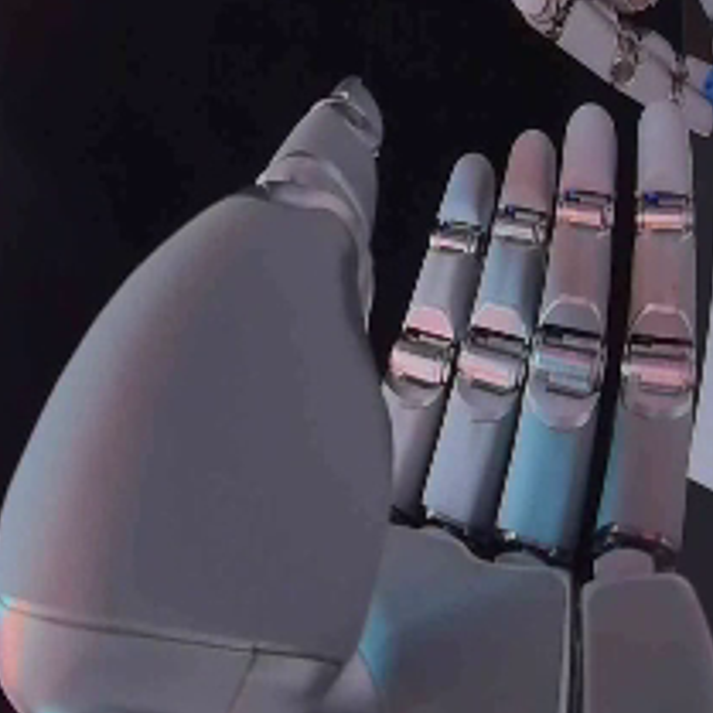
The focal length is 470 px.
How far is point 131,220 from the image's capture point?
0.684 m

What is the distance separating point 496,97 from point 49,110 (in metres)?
0.795

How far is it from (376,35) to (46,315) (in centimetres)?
67.7

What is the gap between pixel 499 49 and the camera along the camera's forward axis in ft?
1.936

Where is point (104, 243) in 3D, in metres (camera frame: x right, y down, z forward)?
(-0.417, -0.138, 0.693)

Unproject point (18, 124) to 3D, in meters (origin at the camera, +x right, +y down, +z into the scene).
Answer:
(-0.672, -0.345, 0.724)

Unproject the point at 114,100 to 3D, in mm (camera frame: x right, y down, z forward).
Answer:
(-421, -344, 686)

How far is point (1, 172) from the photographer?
732 millimetres

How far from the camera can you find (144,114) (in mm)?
677

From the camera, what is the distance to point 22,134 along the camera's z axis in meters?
0.722

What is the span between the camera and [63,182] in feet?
2.318

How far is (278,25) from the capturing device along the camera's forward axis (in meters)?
0.638

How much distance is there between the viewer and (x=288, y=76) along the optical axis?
2.094ft

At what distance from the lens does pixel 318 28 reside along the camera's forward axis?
0.629 metres

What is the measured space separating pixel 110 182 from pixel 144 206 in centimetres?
8.4
